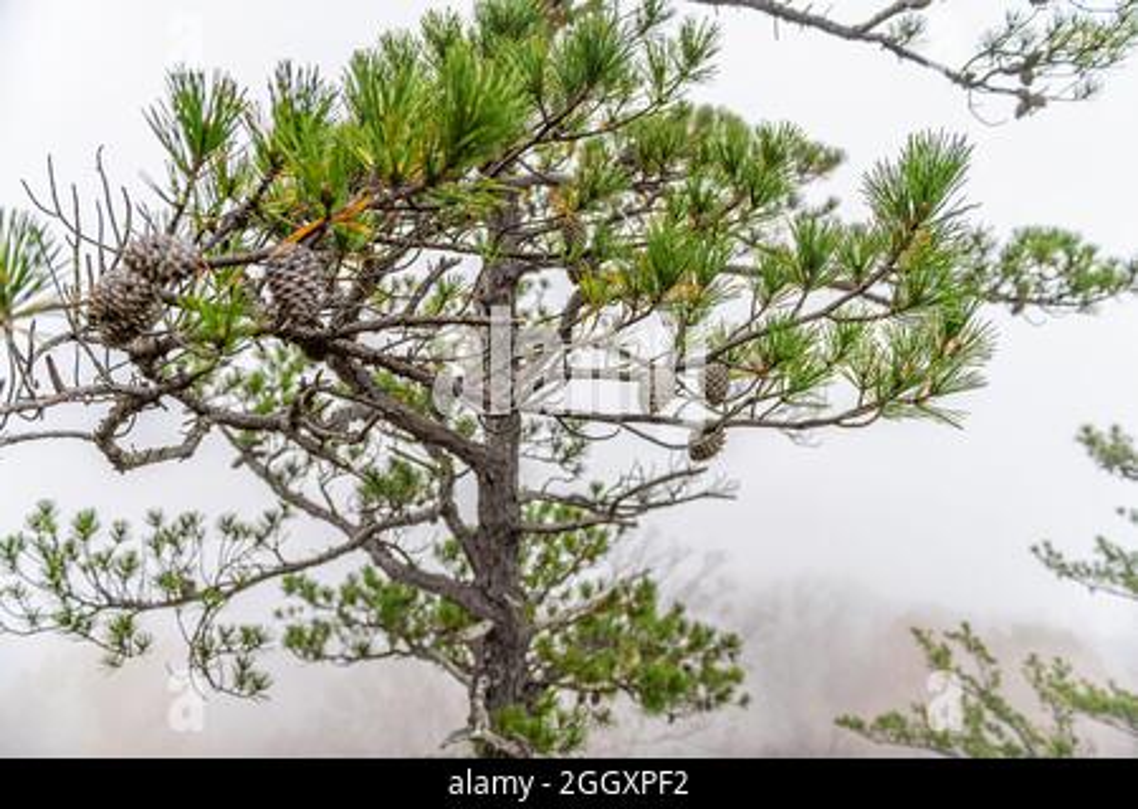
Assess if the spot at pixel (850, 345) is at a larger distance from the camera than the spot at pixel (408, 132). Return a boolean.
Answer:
True
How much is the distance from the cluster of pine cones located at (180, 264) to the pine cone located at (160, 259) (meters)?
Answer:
0.015
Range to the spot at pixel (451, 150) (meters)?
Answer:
0.923
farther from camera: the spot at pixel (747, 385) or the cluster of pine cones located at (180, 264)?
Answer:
spot at pixel (747, 385)
